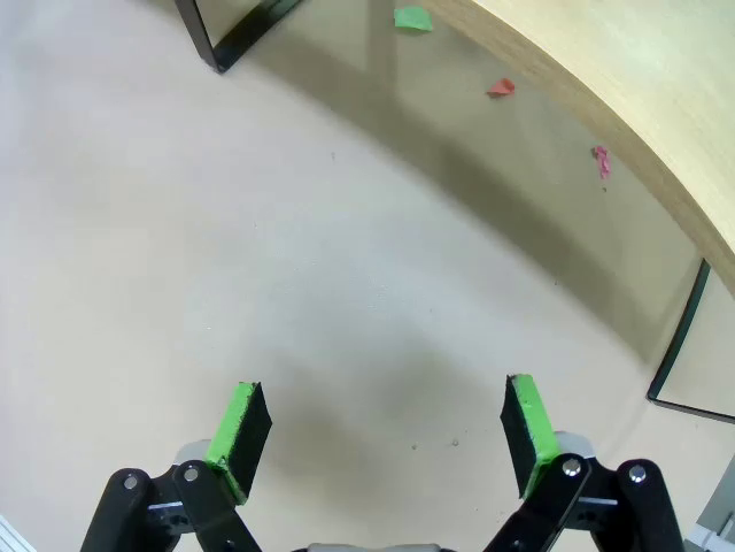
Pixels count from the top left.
1. How far away from the viewer does the surface at x=590, y=292 sit? Round it. Reply in plain English.
The camera's distance to the surface at x=590, y=292 comes out to 26 centimetres.
2. The surface at x=369, y=351: more than 12 centimetres from the lens or not?
yep
3. Where along the depth axis is the surface at x=37, y=401, counting from the camera? Round it. Reply in plain English.
The surface at x=37, y=401 is at a depth of 22 centimetres.
4. Distance of the surface at x=347, y=477 from the lens? Round it. Reply in plain English.
The camera's distance to the surface at x=347, y=477 comes out to 24 centimetres.
5. For this image, determine the depth of the surface at x=332, y=259. Round it. Reply in plain English.
Relative to the camera, the surface at x=332, y=259 sits at a depth of 24 centimetres.
6. How far away does the surface at x=90, y=416 sit from the point where this was shot? Round it. Reply in plain English.
The camera's distance to the surface at x=90, y=416 comes out to 22 centimetres.
7. From the camera, how far is the surface at x=674, y=332? Round it. Reply in plain English.
The photo places the surface at x=674, y=332 at a depth of 26 centimetres.
